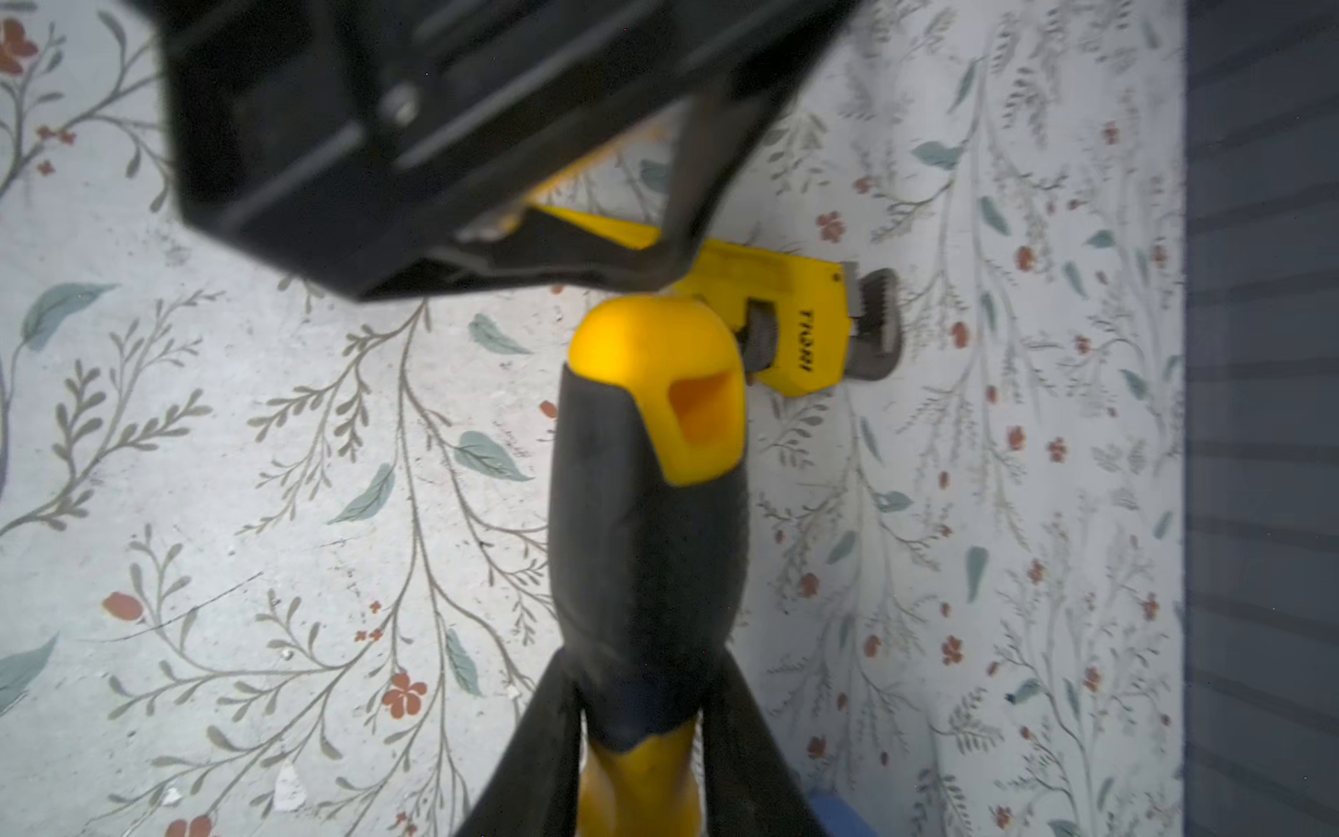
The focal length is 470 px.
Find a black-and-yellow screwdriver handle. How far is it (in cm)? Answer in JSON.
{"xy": [648, 492], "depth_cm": 6.1}
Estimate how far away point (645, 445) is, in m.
0.061
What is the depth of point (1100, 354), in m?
0.321
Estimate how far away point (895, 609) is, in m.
0.258
